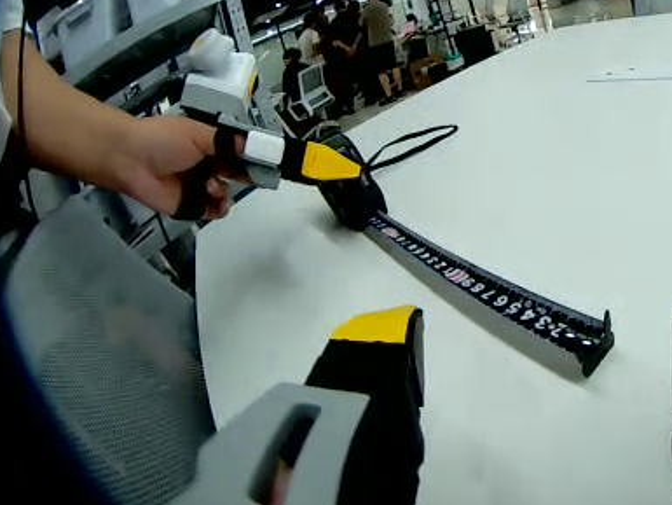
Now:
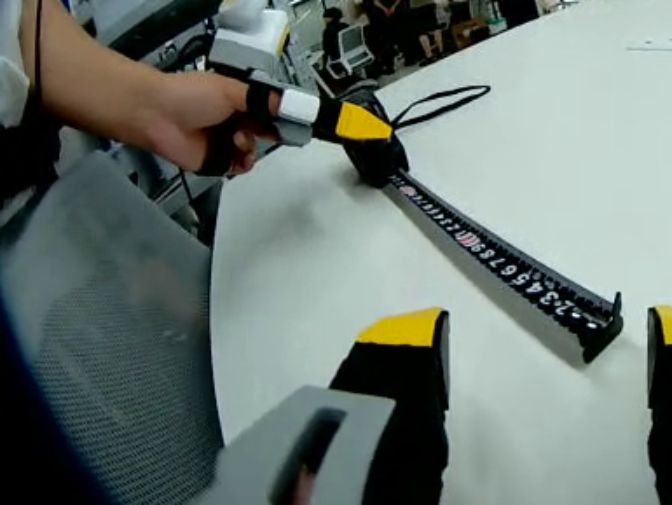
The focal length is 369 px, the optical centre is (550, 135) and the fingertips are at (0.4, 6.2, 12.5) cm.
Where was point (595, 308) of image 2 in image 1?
[587, 327]
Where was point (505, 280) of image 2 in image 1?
[498, 310]
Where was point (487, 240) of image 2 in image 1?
[476, 274]
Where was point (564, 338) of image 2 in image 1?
[562, 357]
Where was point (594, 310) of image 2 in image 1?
[586, 329]
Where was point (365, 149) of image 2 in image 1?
[342, 191]
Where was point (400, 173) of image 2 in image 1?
[379, 215]
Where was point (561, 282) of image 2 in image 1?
[551, 306]
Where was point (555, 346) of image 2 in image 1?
[553, 365]
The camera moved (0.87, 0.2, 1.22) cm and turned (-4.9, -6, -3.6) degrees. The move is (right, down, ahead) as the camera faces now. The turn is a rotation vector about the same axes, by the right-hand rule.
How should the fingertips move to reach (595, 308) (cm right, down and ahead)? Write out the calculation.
Match in image 1: (587, 327)
Lens distortion: noticeable, but triangulation still works here
With the camera's turn undone = (587, 327) rotated by (4.9, 6, 3.6) degrees = (613, 294)
Shift in x = 613 − 595 = 18 px
Pixels from centre = 613 − 550 = 63 px
Depth = (focal length × move right − pixels from centre × move ahead) ÷ shift = (369 × 0.87 − 63 × 1.22) ÷ 18 = (321.03 − 76.86) ÷ 18 = 244.17 ÷ 18 = 13.6 cm
Right of the camera ≈ 1.8 cm
Down from the camera ≈ 6.9 cm
From the fingertips = (right, down, depth) − fingertips = (1.8, 6.9, 13.6) − (0.4, 6.2, 12.5) = (1.4, 0.7, 1.1) cm
Between the fingers? maybe
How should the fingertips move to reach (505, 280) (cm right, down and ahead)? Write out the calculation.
Match in image 1: (498, 310)
Lens distortion: too large to triangulate
Estimated depth ≈ 16.6 cm
Right of the camera ≈ -2.2 cm
Down from the camera ≈ 6.9 cm
From the fingertips = (right, down, depth) − fingertips = (-2.2, 6.9, 16.6) − (0.4, 6.2, 12.5) = (-2.6, 0.7, 4.1) cm
Between the fingers? no
